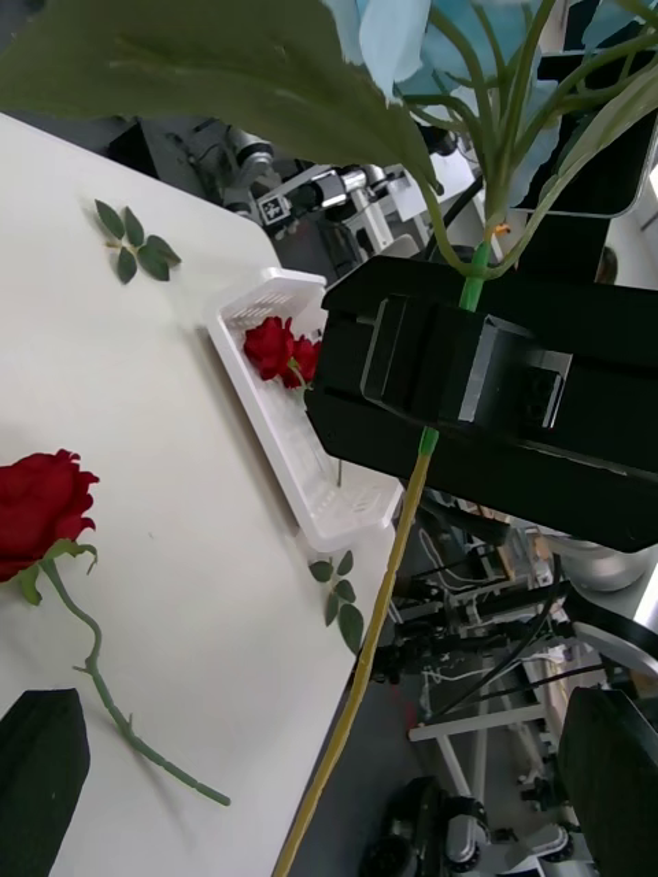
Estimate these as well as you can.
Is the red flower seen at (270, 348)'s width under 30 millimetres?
Nope
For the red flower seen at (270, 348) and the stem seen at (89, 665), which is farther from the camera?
red flower
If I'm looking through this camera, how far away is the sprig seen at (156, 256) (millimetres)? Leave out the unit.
658
